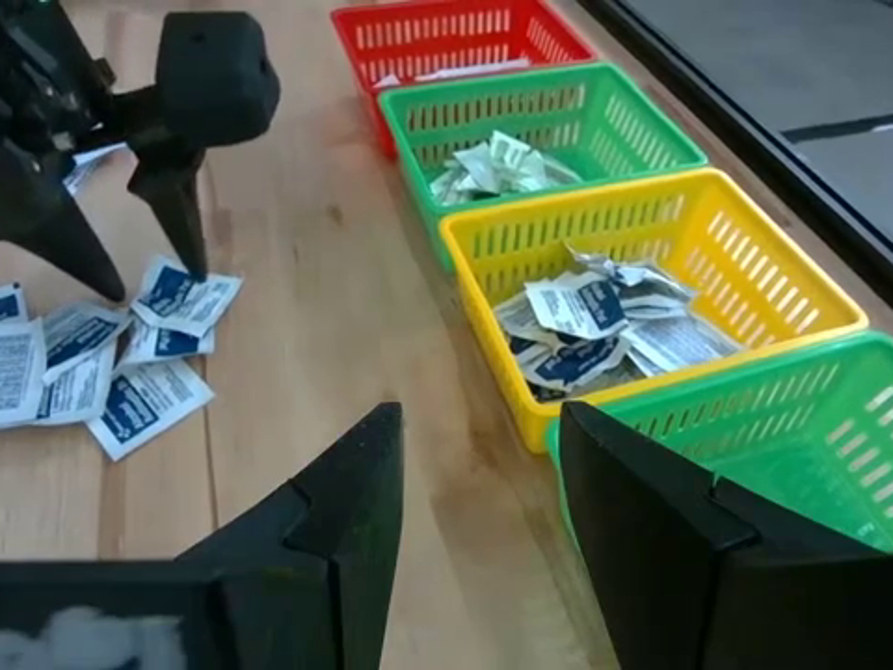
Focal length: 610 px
Answer right or left: where is the yellow bin @ 678,220 relative to the red bin @ 410,40 in the photo?
right
i want the red bin @ 410,40 where the green bin @ 575,110 is. how far left/right, up/down and forward/back in camera terms? Report lengths in inches.
4.3 right; 2.8 down; 2.0 back
Say whether the green bin @ 575,110 appears up or down from the yellow bin @ 678,220 in the image.
up
Picture the gripper moving 4 inches forward the way it points: would its fingertips end up short of the yellow bin @ 678,220?
Yes.
